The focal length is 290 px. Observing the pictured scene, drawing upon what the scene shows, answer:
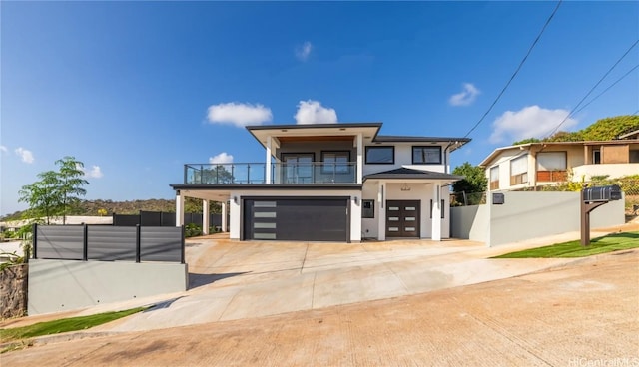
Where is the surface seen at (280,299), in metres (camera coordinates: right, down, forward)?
(-0.84, 2.48, 6.20)

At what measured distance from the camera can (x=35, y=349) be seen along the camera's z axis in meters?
4.97

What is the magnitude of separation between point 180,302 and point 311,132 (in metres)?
10.3

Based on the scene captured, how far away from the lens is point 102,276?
26.6 ft

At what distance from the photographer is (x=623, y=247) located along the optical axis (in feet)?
23.9

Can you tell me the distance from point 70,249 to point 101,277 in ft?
4.64

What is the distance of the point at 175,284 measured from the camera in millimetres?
7691

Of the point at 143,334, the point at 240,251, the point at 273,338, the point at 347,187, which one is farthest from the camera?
the point at 347,187

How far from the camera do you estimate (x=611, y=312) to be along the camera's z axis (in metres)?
3.91

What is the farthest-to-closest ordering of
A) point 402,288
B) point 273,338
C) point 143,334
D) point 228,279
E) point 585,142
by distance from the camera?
point 585,142, point 228,279, point 402,288, point 143,334, point 273,338

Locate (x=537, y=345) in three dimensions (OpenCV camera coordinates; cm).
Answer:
(244, 181, 326)

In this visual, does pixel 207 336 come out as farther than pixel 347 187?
No

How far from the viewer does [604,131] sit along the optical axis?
106ft

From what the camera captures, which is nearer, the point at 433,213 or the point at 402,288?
the point at 402,288

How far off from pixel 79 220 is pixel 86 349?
27418mm

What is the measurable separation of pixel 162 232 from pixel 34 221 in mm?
8029

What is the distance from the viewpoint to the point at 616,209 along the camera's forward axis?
10727 millimetres

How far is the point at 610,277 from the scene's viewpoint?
5.46 metres

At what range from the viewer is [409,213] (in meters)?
16.2

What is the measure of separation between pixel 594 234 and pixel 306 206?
11.0 m

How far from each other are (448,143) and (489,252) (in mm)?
8492

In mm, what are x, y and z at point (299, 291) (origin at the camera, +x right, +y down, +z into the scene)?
(-467, 2472, 6645)
